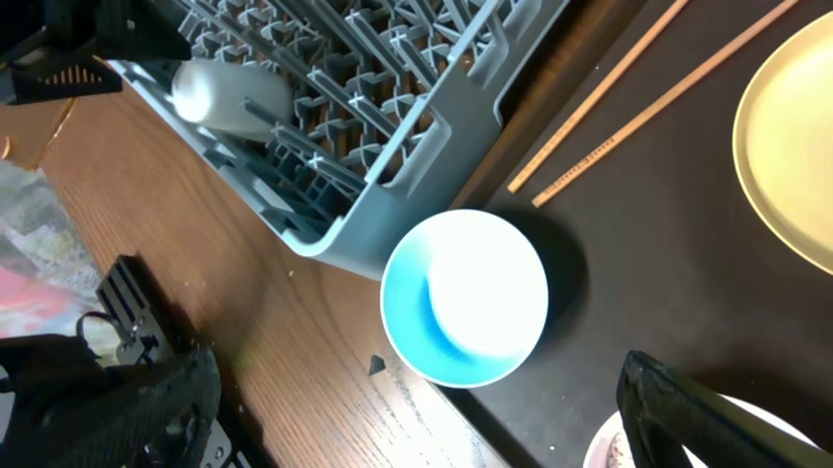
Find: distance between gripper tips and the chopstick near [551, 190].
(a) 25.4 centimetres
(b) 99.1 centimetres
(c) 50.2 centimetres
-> (a) 25.4 centimetres
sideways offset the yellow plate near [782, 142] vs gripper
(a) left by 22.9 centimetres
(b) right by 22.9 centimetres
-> (b) right by 22.9 centimetres
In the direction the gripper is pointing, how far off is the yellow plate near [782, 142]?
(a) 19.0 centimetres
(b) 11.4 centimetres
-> (a) 19.0 centimetres
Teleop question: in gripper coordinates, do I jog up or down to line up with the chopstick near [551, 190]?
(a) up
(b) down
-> (b) down
